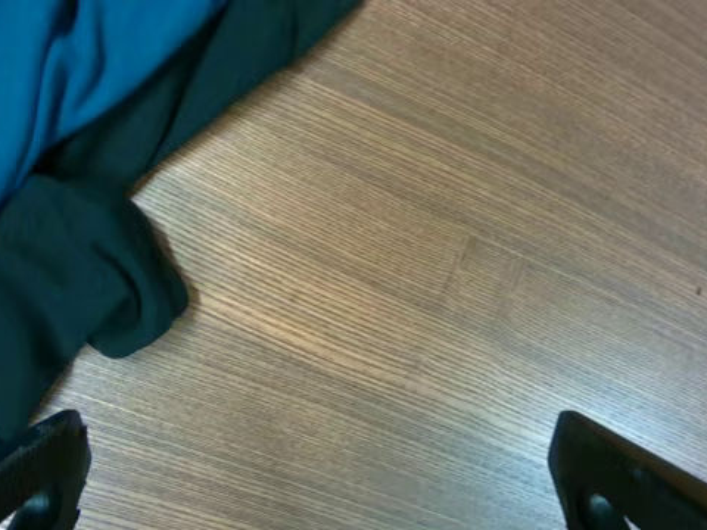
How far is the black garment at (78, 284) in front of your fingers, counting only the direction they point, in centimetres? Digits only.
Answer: 9.6
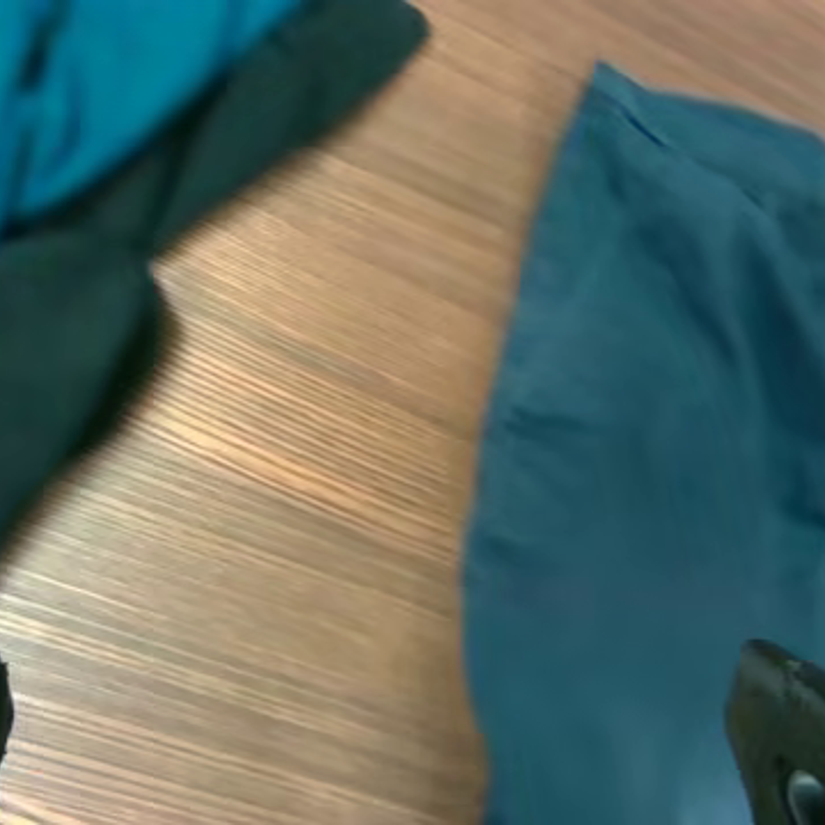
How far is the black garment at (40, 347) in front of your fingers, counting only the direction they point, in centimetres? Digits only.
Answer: 14.1
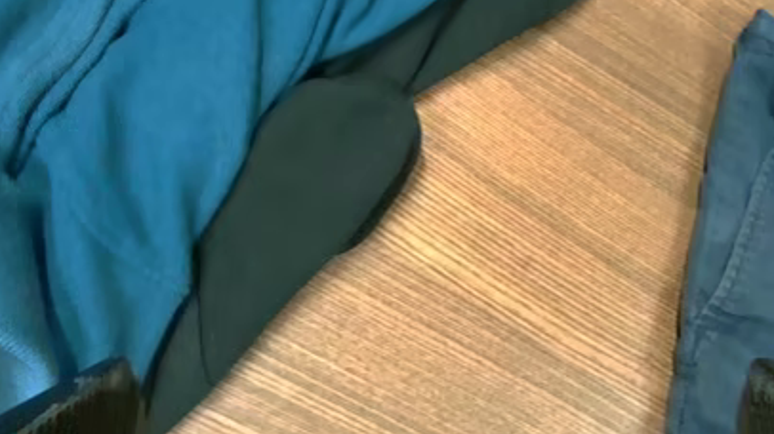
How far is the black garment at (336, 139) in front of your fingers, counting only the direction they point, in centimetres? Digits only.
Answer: 15.1
